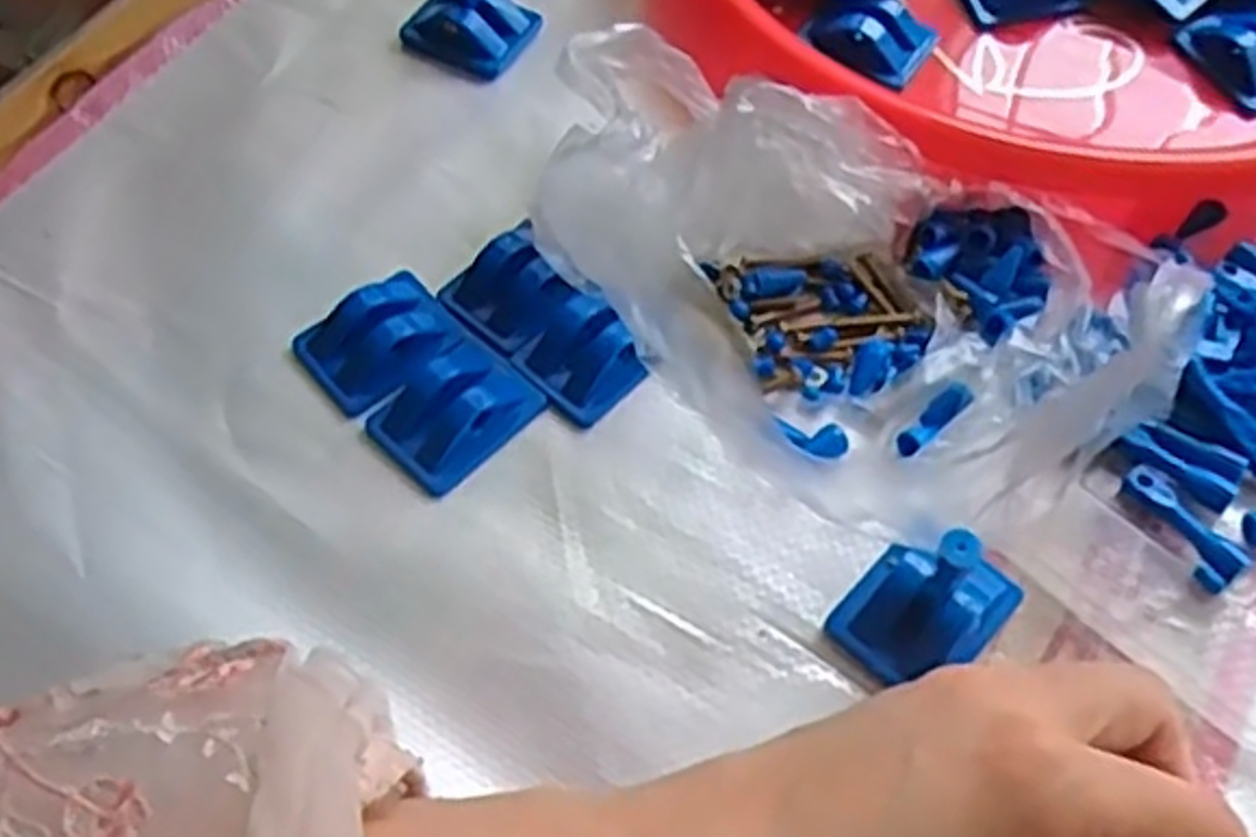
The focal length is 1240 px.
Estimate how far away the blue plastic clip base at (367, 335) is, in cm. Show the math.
Endpoints: (317, 384), (431, 294)
True size ≈ 4.4 cm
Size in the image = √((431 - 317)² + (384 - 294)²) = 145 px
Distance = focal length · true size / size in the image = 1240 · 4.4 / 145 = 37.6 cm
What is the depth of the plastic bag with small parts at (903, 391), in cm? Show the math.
Endpoints: (558, 69), (1183, 370)
True size ≈ 20.4 cm
Size in the image = √((1183 - 558)² + (370 - 69)²) = 694 px
Distance = focal length · true size / size in the image = 1240 · 20.4 / 694 = 36.4 cm
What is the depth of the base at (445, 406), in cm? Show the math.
Endpoints: (401, 469), (508, 363)
True size ≈ 4.4 cm
Size in the image = √((508 - 401)² + (469 - 363)²) = 151 px
Distance = focal length · true size / size in the image = 1240 · 4.4 / 151 = 36.1 cm
